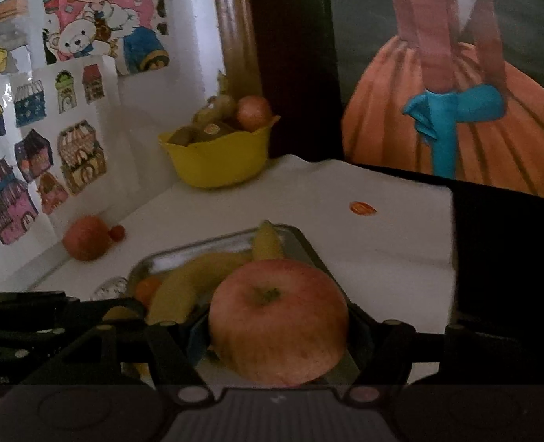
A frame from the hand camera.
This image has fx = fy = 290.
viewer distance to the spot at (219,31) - 20 inches
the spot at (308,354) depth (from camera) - 4 inches
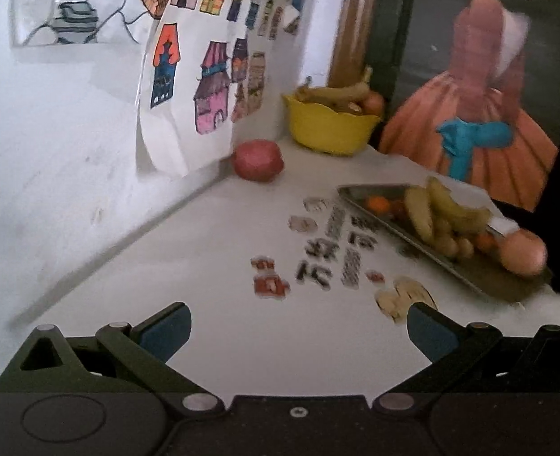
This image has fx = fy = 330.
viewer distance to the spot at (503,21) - 28 inches
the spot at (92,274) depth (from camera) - 10 inches
